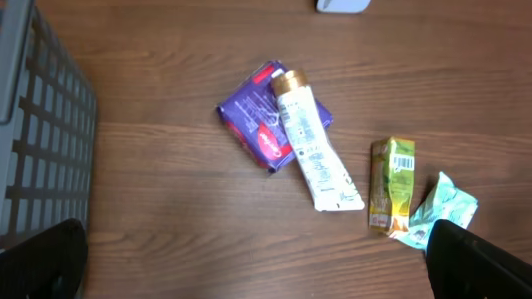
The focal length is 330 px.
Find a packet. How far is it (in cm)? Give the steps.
Location: (393, 150)
Edges: (389, 233), (394, 137)
Size in the image = √((394 − 389)² + (233 − 137)²) = 96 px
True size ≈ 13.4 cm
Depth = focal length × true size / size in the image = 330 × 13.4 / 96 = 46.1 cm
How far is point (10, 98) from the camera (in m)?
0.220
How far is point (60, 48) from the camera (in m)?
0.343
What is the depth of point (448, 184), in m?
0.487
